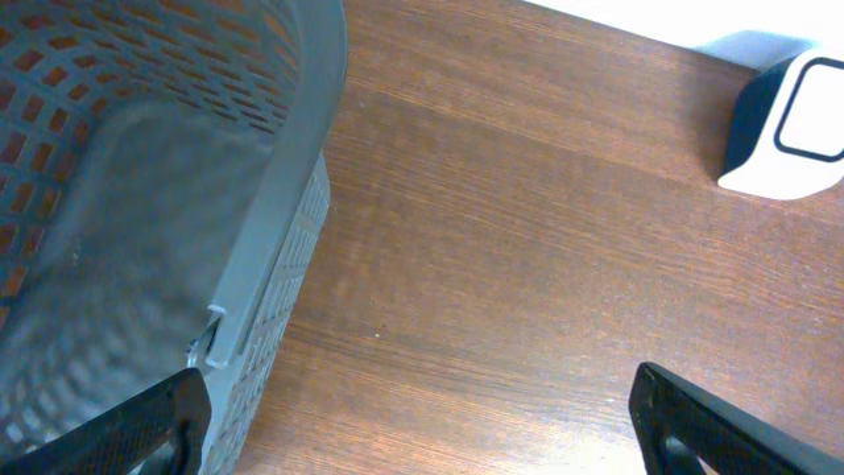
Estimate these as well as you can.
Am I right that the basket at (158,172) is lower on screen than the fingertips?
No.
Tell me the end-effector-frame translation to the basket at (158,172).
Left 0.259 m / down 0.052 m / forward 0.329 m.
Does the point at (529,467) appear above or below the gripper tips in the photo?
Below.
